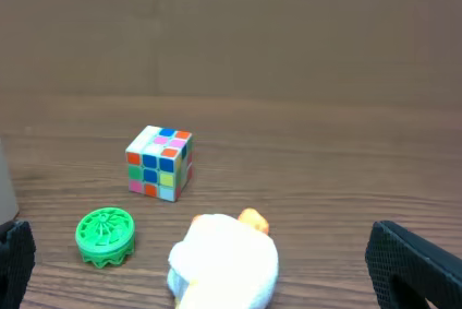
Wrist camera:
The along-axis distance from the fingertips to the cube works out to 25 cm.
To grasp the cube, the jaws have to slide left.
